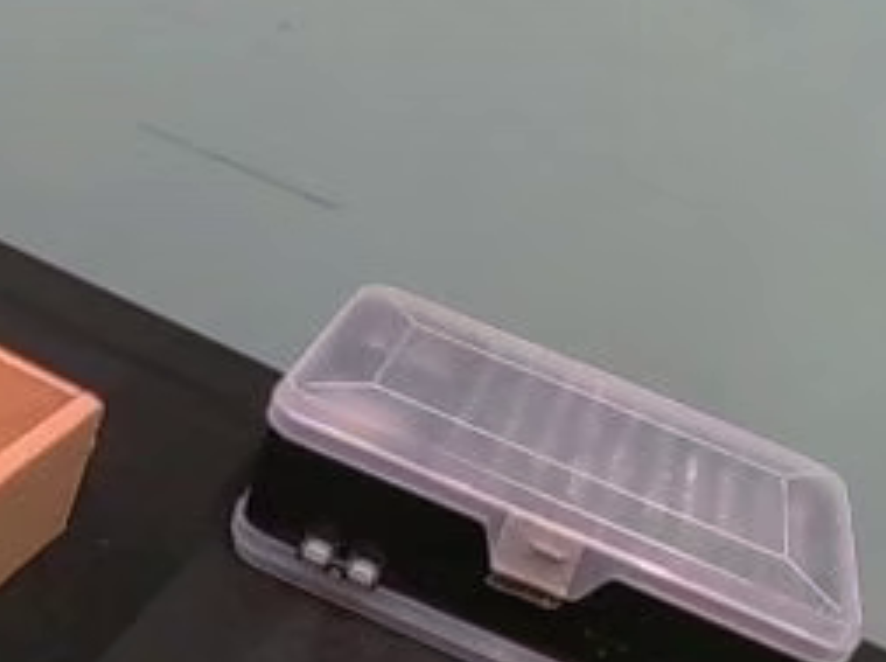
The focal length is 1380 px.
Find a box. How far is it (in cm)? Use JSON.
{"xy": [628, 555], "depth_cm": 33.7}
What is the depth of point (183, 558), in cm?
35.2
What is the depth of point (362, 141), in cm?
69.8
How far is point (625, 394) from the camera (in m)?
0.396
